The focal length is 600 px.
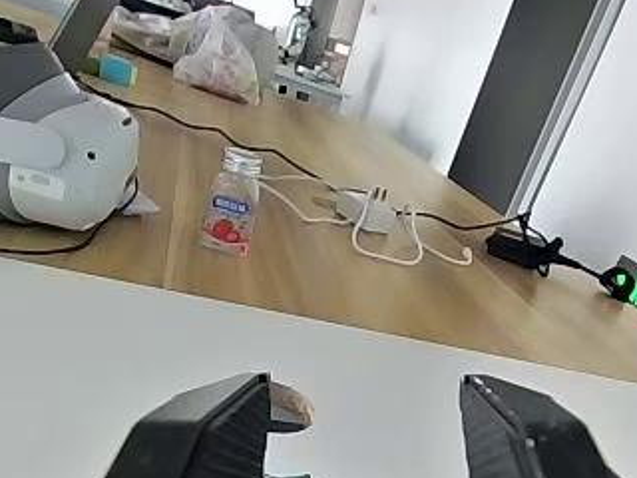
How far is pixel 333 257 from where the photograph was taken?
0.589 m

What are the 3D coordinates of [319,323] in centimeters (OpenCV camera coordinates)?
(0.0, 6.0, 42.6)

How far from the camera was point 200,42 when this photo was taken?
1.532 metres

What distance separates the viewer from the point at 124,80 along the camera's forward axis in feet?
3.731

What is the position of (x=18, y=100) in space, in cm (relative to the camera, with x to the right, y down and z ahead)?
(-18.0, -8.0, 41.4)

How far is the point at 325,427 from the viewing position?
0.305 metres

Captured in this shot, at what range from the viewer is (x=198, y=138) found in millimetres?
898

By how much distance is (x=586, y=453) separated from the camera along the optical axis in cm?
6.3

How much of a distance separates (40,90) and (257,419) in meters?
0.390

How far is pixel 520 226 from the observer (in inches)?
34.79

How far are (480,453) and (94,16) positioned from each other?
0.832m

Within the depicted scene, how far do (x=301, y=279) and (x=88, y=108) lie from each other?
0.625 feet

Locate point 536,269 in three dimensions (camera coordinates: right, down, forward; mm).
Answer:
(302, 40, 817)

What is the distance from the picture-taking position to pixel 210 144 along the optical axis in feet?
2.947

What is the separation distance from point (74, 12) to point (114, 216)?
32.3 centimetres

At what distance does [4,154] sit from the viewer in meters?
0.393
